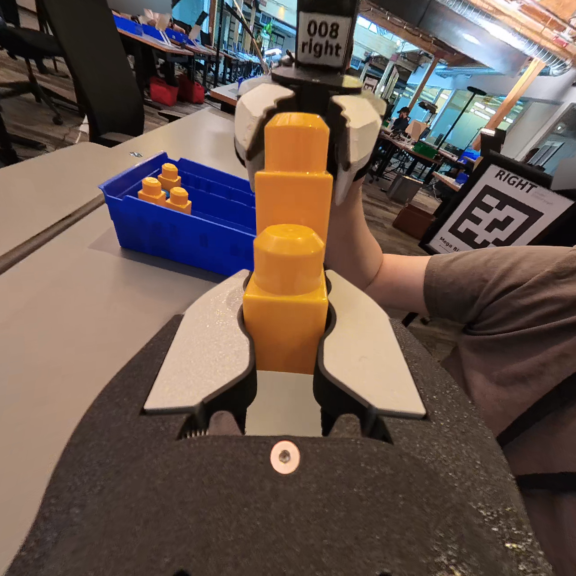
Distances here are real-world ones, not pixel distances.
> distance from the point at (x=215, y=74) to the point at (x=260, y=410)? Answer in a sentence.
The estimated distance from the point at (x=260, y=410) to the point at (x=215, y=74) is 239.1 inches.
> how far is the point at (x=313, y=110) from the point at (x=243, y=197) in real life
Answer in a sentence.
The actual distance between the point at (x=243, y=197) and the point at (x=313, y=110) is close to 14.5 inches.
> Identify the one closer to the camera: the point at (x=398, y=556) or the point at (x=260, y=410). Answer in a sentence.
Between the point at (x=398, y=556) and the point at (x=260, y=410), the one closer to the camera is the point at (x=398, y=556).
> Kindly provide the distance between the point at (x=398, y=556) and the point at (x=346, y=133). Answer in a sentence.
From the point at (x=398, y=556) to the point at (x=346, y=133) it is 6.0 inches.
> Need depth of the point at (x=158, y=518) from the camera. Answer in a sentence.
From the lens, the point at (x=158, y=518) is about 1.6 inches away.
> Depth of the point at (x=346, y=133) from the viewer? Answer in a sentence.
In camera coordinates, the point at (x=346, y=133) has a depth of 4.9 inches.
